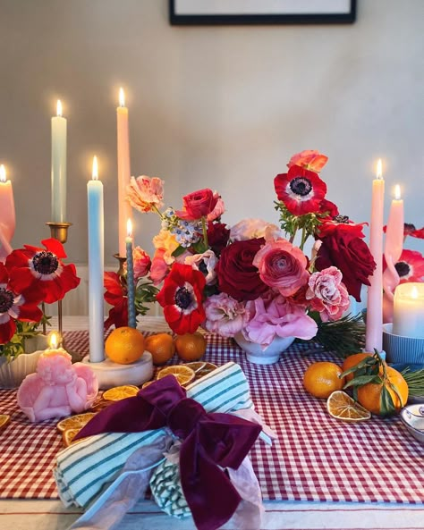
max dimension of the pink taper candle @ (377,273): 27.6 cm
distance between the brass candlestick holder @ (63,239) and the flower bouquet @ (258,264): 30.7 cm
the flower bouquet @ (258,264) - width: 30.8 cm
